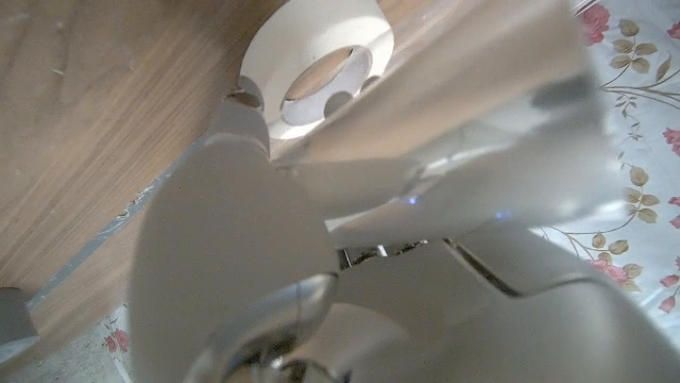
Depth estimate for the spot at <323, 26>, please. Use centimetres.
12.4 centimetres.
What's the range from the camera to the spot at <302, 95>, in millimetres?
176 millimetres.
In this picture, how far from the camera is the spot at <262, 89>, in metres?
0.139 metres.
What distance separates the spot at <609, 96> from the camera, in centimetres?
31.5 centimetres.
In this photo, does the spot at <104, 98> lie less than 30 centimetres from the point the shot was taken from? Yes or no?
Yes.
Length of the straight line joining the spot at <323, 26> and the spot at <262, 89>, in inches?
1.8 inches.
